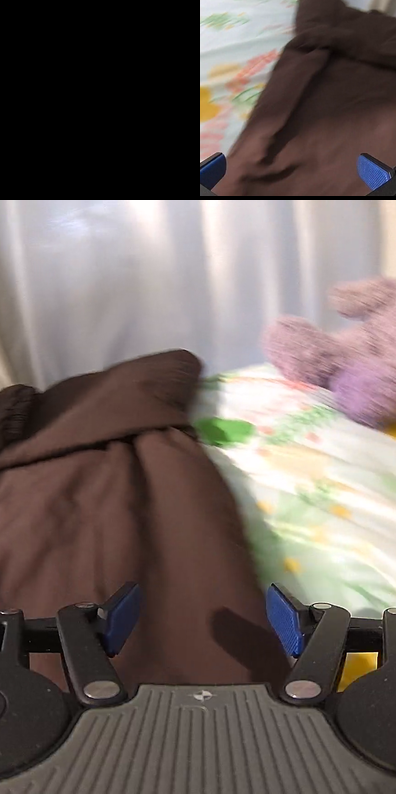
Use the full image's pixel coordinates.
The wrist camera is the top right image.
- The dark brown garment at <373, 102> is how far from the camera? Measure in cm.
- Somewhere near 29.7 cm.
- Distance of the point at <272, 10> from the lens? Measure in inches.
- 19.3 in or so.
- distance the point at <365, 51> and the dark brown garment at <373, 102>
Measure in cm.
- Around 10.6 cm, point to point.
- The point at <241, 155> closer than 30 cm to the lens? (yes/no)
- Yes
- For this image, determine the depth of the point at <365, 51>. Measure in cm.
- Looks like 35.0 cm.
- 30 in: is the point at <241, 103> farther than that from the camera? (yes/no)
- No
